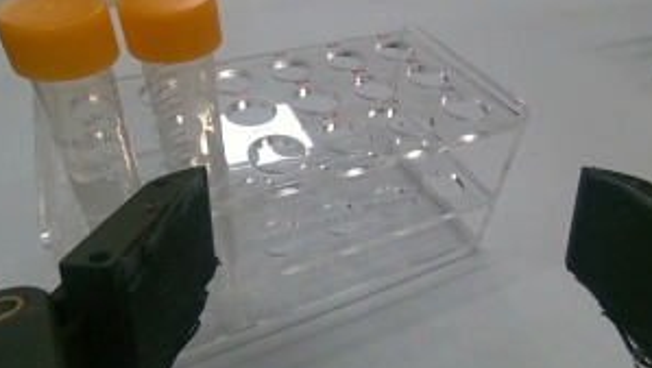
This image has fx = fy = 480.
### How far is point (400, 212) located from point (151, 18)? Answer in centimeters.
Just about 11.8cm.

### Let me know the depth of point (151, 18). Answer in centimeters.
About 9.8cm.

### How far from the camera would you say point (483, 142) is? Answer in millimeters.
That's 274mm.

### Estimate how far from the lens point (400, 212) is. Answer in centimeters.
Roughly 18.5cm from the viewpoint.

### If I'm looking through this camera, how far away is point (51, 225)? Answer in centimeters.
I'd say 11.6cm.

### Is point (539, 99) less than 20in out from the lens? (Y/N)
Y

